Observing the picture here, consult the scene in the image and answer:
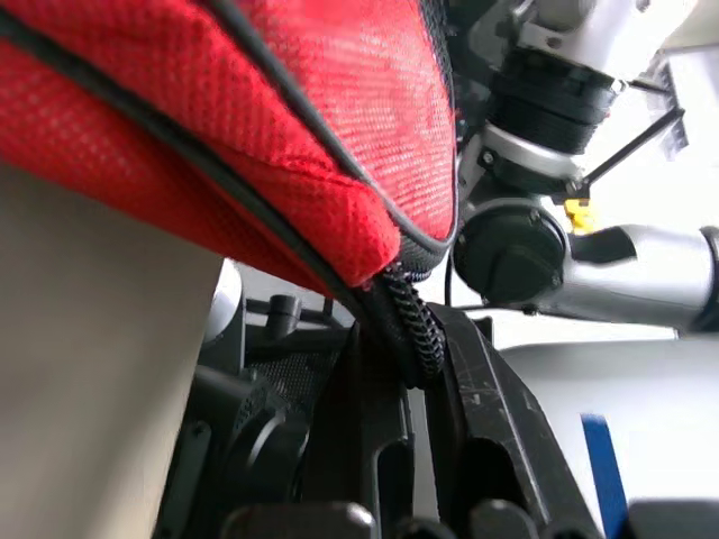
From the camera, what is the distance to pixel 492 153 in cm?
24.9

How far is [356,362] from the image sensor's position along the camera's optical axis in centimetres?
7.3

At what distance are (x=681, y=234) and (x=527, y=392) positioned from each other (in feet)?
0.96

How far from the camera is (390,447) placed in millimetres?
60

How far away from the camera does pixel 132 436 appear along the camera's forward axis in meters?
0.10

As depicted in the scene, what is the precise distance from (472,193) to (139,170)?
22.9 centimetres

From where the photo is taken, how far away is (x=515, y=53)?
229 mm

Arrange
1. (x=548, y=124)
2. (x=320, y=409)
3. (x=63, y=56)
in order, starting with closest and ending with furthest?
1. (x=63, y=56)
2. (x=320, y=409)
3. (x=548, y=124)

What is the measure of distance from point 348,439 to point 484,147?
0.731 feet

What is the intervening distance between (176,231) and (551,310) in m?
0.27

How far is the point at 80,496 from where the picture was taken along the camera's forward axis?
0.279ft

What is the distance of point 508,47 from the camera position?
23.2 cm

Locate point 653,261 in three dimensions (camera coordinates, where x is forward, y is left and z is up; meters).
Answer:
(0.278, -0.184, 0.008)

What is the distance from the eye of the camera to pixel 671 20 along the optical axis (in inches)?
7.91

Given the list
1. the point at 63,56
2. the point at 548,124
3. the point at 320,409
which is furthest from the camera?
the point at 548,124

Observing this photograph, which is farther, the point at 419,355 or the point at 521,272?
the point at 521,272

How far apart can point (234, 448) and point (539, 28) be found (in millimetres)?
264

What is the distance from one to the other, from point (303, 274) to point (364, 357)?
1.9 centimetres

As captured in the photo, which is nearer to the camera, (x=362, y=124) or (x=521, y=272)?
(x=362, y=124)

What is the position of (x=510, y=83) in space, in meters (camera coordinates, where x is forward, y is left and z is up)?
(0.235, -0.079, 0.101)

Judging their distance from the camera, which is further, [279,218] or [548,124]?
[548,124]

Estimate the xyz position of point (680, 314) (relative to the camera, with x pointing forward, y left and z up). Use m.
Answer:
(0.292, -0.211, -0.027)

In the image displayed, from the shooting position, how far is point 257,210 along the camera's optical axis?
56mm
